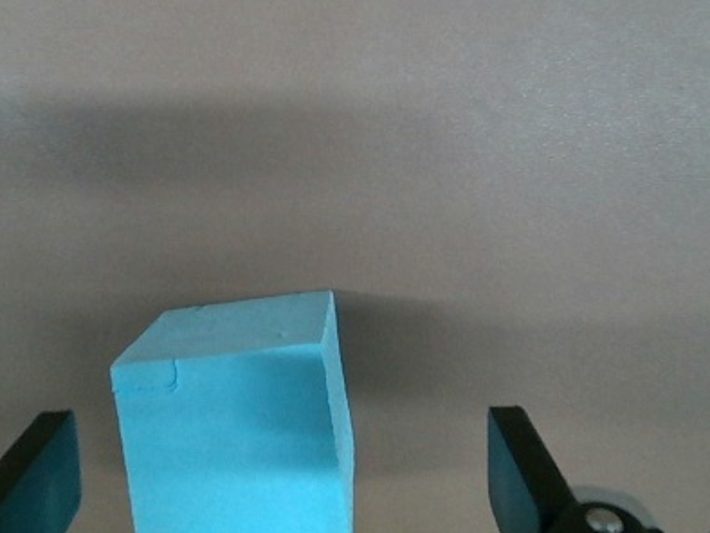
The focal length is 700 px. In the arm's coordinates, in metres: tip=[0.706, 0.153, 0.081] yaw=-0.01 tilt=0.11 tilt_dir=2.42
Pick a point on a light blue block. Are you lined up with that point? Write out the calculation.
Light blue block: pixel (238, 424)
Going straight down, the gripper lands at: (296, 383)
Offset right in the picture ≈ -0.016 m
Offset up in the picture ≈ -0.011 m
Picture right, in the arm's axes = (cos(yaw), sin(yaw)) = (cos(-0.01), sin(-0.01)) = (1.000, -0.010)
Picture up, in the arm's axes = (-sin(yaw), cos(yaw)) = (0.010, 1.000)
Move = offset right * picture right + offset up * picture up = -0.016 * (1.000, -0.010) + (-0.011) * (0.010, 1.000) = (-0.016, -0.011) m
Target = tip + move = (0.706, 0.153) + (-0.016, -0.011) = (0.690, 0.142) m
Length of the move = sqrt((-0.016)^2 + (-0.011)^2) = 0.019 m
Lined up (within 0.02 m)? 0.019 < 0.02, so yes
